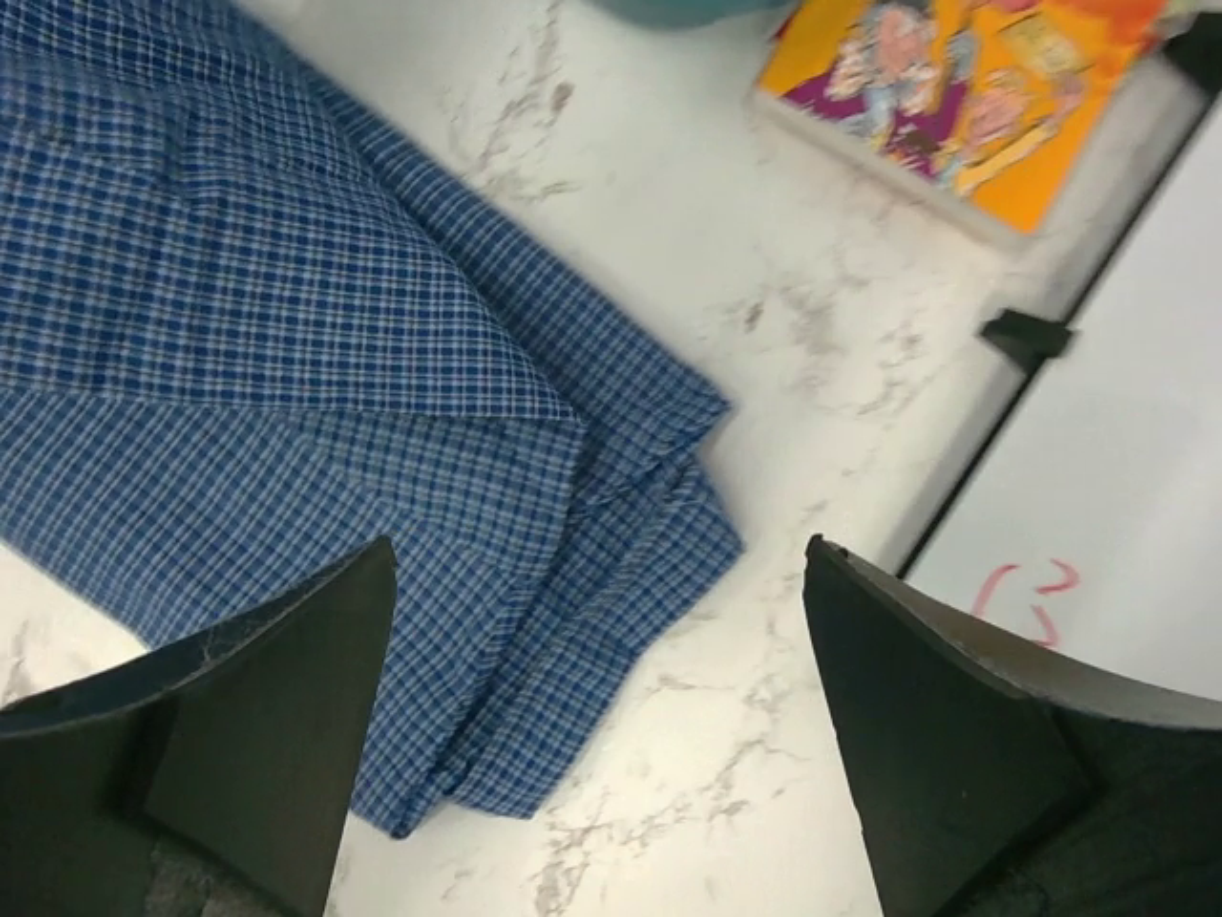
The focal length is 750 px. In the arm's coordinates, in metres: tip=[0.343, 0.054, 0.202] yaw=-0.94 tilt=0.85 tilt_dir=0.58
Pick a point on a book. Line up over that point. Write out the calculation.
Book: pixel (955, 86)
Spot straight below the gripper: (579, 503)
Gap right in the image: about 0.154 m
Gap up in the image: about 0.169 m
Image right, in the arm's axes = (cos(yaw), sin(yaw)) = (cos(-0.94), sin(-0.94)) = (0.590, -0.808)
Image up, in the arm's axes = (-sin(yaw), cos(yaw)) = (0.808, 0.590)
Move = gap right * image right + gap up * image up = 0.154 * (0.590, -0.808) + 0.169 * (0.808, 0.590) = (0.227, -0.025) m
Goal = tip + move = (0.343, 0.054) + (0.227, -0.025) = (0.570, 0.029) m
Distance to move = sqrt(0.227^2 + (-0.025)^2) = 0.228 m
Lined up before moving (within 0.02 m)? 0.228 >= 0.02, so no
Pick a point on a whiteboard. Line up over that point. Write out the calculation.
Whiteboard: pixel (1127, 478)
Spot straight below the gripper: (579, 503)
Gap right in the image: about 0.214 m
Gap up in the image: about 0.010 m
Image right, in the arm's axes = (cos(yaw), sin(yaw)) = (cos(-0.94), sin(-0.94)) = (0.590, -0.808)
Image up, in the arm's axes = (-sin(yaw), cos(yaw)) = (0.808, 0.590)
Move = gap right * image right + gap up * image up = 0.214 * (0.590, -0.808) + 0.010 * (0.808, 0.590) = (0.134, -0.167) m
Goal = tip + move = (0.343, 0.054) + (0.134, -0.167) = (0.477, -0.113) m
Distance to move = sqrt(0.134^2 + (-0.167)^2) = 0.214 m
Lined up before moving (within 0.02 m)? 0.214 >= 0.02, so no
